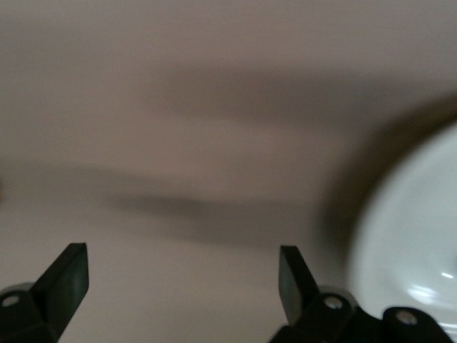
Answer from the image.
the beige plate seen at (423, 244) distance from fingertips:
6 inches
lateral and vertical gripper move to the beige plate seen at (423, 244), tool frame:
right: 6 inches / down: 1 inch
